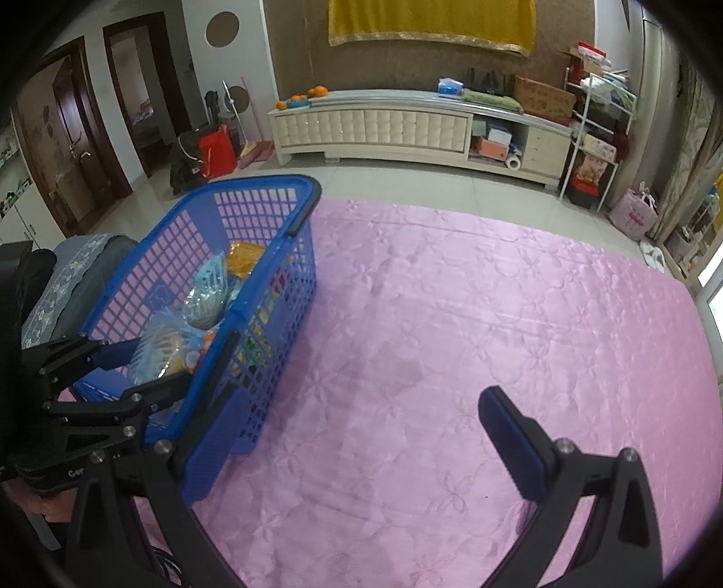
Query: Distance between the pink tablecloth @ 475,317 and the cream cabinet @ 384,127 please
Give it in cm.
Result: 132.2 cm.
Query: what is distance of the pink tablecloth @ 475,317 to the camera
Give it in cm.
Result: 27.5 cm.
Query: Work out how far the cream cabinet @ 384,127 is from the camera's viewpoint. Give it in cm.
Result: 120.7 cm.
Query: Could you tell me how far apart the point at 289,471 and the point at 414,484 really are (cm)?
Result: 10.2 cm.
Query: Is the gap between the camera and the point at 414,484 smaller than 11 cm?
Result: No.
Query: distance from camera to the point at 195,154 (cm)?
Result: 132.9 cm.
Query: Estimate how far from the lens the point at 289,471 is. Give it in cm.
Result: 19.4 cm.
